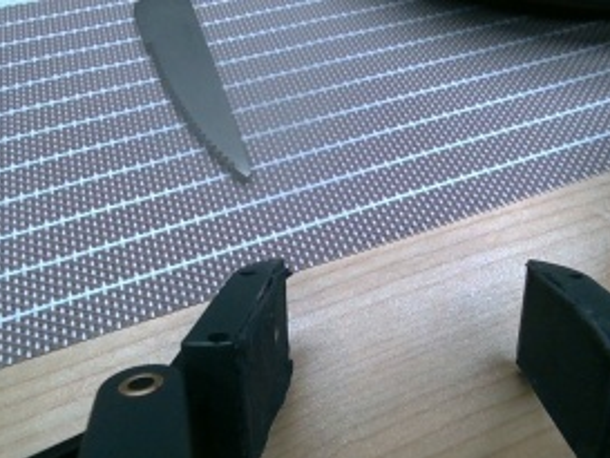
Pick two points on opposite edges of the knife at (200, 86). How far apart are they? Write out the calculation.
True span ≈ 1.7 cm
Opposite edges: (171, 98), (219, 80)
Span in the image = √((219 − 171)² + (98 − 80)²) = 51 px
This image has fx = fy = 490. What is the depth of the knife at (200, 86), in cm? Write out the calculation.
Depth = focal length × true span ÷ span in the image = 490 × 1.7 ÷ 51 = 16.3 cm
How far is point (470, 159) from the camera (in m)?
0.141
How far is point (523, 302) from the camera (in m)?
0.092
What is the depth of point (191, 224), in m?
0.128
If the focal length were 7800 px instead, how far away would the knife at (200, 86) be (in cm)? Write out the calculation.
Depth = focal length × true span ÷ span in the image = 7800 × 1.7 ÷ 51 = 260.0 cm
